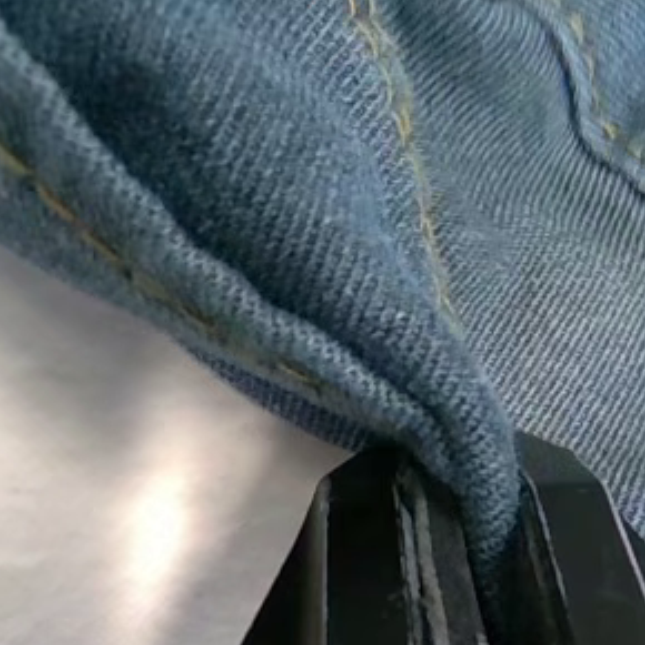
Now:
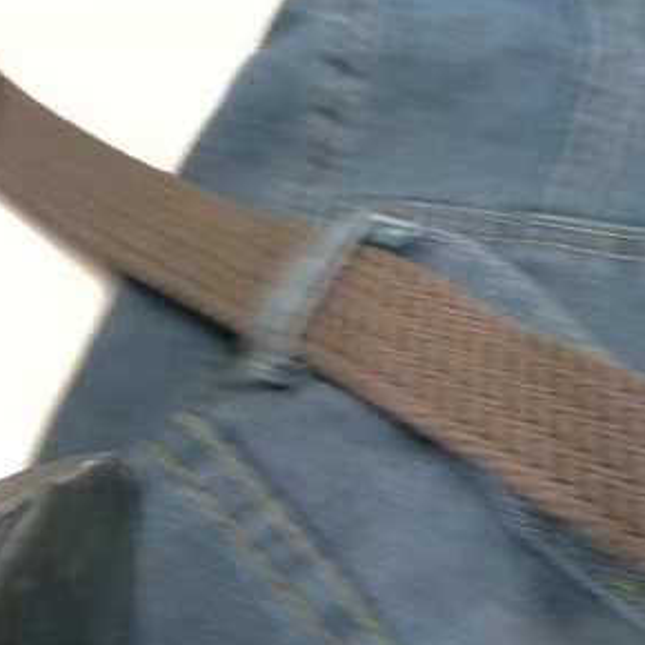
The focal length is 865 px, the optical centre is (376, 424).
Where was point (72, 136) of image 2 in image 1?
out of view
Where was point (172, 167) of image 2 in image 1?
out of view
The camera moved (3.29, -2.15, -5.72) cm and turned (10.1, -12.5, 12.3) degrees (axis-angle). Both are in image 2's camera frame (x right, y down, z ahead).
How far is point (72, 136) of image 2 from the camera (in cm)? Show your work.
In image 1: out of view, so can't triangulate
Depth by eye ≈ 22.0 cm
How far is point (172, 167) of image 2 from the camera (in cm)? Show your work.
In image 1: out of view, so can't triangulate
Depth by eye ≈ 21.1 cm
